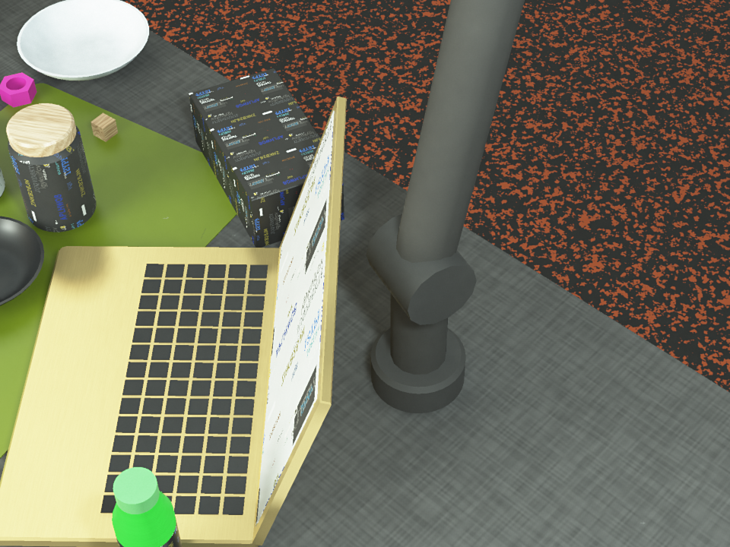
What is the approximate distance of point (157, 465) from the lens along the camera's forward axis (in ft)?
3.40

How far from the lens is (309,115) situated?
8.647ft

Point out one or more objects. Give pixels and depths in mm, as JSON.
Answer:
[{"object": "bottle", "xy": [143, 512], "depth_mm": 889}, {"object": "block", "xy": [104, 127], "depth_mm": 1303}]

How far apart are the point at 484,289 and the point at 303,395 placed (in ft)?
1.02

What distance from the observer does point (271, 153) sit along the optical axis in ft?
3.96

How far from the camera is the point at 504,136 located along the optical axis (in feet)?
8.49

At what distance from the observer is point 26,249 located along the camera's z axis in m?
1.20

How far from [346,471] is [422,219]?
0.755 feet

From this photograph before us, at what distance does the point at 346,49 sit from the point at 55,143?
1686 mm

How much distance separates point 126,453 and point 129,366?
8.8cm

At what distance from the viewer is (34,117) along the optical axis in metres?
1.17

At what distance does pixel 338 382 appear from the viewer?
3.631 feet

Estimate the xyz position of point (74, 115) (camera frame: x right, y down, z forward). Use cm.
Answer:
(-30.1, -16.4, 134.3)

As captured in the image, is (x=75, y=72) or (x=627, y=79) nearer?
(x=75, y=72)

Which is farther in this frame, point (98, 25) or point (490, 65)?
point (98, 25)

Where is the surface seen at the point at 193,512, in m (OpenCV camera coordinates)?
(-0.133, 0.186, 1.005)

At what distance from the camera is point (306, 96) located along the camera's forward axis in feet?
8.79

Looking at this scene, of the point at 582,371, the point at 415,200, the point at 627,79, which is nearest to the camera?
the point at 415,200
